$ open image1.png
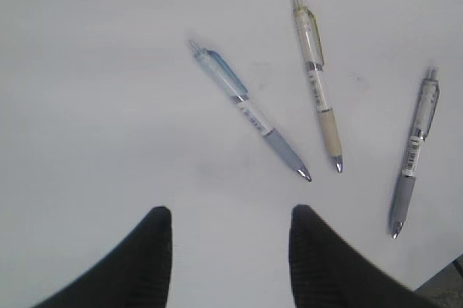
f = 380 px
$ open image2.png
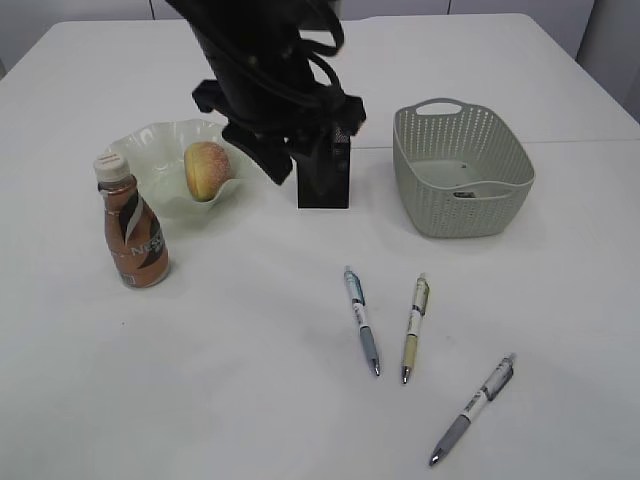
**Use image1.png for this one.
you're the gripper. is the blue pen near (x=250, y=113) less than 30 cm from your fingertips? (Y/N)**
Y.

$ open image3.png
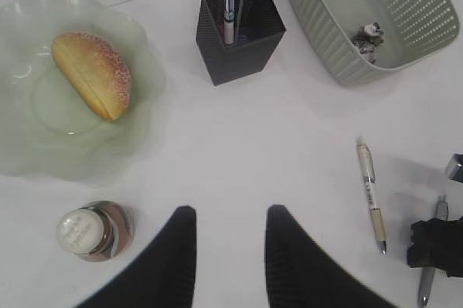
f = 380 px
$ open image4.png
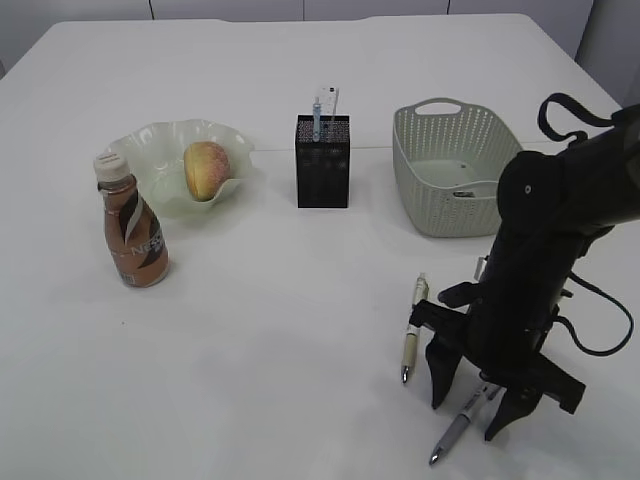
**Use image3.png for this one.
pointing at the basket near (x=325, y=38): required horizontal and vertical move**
12.0 cm right, 1.2 cm up.

